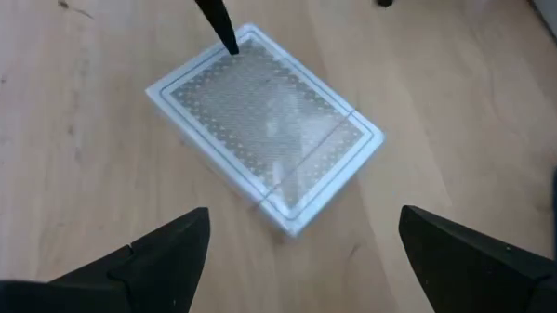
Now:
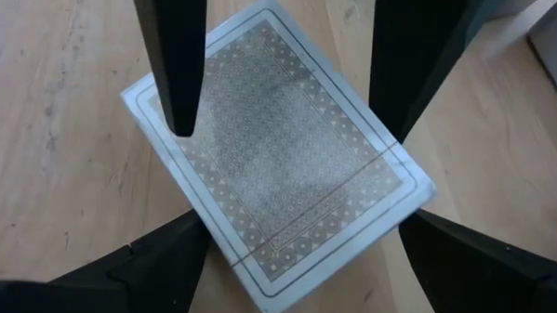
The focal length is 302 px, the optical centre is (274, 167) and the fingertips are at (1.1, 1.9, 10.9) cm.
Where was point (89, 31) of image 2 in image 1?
[92, 55]
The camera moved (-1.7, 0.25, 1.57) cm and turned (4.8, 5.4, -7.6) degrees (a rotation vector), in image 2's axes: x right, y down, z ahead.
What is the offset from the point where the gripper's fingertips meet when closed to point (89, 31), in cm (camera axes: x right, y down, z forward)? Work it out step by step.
Same point in image 1: (92, 55)
Lens distortion: small
Corrected for the turn = (92, 55) rotated by (-4.8, -5.4, 7.6) degrees = (73, 52)
Shift in y = 52 - 31 = 21 px
Pixels from centre = 52 - 167 = -115 px
Depth = (focal length * move down - pixels from centre * move ahead) / shift = (302 * 0.25 - (-115) * 1.57) / 21 = (75.5 - (-180.55)) / 21 = 256.05 / 21 = 12.2 cm
Right of the camera: about -7.6 cm
Down from the camera: about -5.6 cm
Offset = (right, down, depth) - fingertips = (-7.6, -5.6, 12.2) - (1.1, 1.9, 10.9) = (-8.7, -7.5, 1.3) cm
Is that point where the fingertips would close? no
